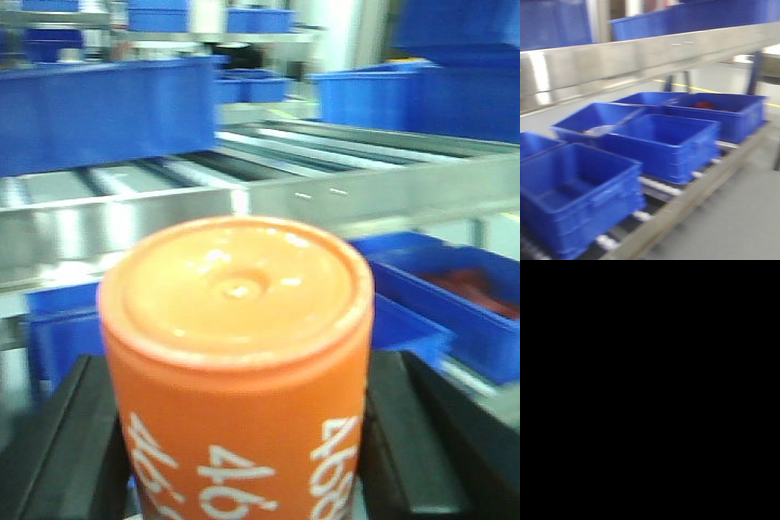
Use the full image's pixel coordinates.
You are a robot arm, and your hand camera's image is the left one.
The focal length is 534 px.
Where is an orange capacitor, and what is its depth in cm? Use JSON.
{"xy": [235, 326], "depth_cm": 7.8}
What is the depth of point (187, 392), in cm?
7.3
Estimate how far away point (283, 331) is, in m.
0.077
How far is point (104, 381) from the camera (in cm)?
10.3
